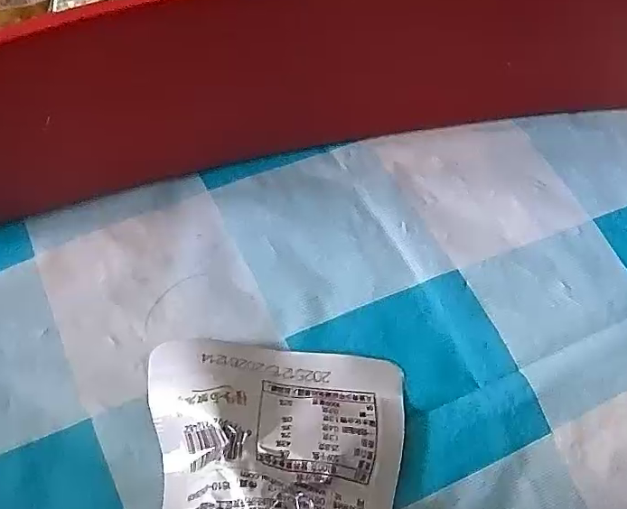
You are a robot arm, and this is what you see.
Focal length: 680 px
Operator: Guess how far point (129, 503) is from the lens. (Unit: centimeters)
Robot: 15.2 cm.
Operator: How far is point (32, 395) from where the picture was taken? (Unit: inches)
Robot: 6.5 in.
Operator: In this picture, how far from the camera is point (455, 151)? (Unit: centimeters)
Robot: 22.4 cm.
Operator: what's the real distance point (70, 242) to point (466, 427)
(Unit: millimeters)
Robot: 125 mm.
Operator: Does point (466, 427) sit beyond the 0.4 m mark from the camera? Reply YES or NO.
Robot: NO.
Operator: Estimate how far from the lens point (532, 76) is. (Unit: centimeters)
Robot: 21.4 cm.
